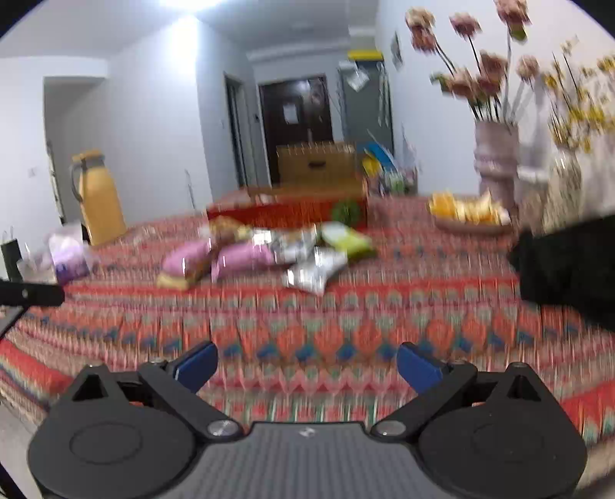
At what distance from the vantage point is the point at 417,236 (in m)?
0.475

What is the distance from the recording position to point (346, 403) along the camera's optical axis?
19.2 cm

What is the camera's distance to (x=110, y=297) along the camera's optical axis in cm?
38.8

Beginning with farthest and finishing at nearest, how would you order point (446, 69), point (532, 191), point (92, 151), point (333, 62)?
1. point (333, 62)
2. point (446, 69)
3. point (92, 151)
4. point (532, 191)

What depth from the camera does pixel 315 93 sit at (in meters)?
4.051

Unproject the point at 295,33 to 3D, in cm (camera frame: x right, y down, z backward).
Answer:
(-20.8, -356.7, -304.8)

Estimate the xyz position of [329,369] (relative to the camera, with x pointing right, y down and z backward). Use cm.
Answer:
(1.6, 7.6, -22.6)

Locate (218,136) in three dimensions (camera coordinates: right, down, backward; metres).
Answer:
(-1.064, -1.664, -2.965)

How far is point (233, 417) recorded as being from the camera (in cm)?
18.8

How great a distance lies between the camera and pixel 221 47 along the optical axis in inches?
105.75

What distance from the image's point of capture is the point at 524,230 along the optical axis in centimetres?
32.4

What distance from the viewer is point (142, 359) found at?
0.251 meters

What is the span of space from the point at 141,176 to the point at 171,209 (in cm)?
59.7

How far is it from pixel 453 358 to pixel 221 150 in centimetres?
345.9

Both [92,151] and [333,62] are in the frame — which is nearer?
[92,151]

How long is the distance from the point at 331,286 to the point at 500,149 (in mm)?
566

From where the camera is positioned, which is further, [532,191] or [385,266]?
[532,191]

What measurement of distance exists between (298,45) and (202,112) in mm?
2381

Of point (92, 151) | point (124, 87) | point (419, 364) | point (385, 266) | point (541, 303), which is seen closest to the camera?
point (419, 364)

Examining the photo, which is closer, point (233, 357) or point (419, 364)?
point (419, 364)

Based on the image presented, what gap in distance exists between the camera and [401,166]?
99.24 inches

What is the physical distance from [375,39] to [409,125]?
6.323 feet

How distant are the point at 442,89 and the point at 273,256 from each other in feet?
2.027
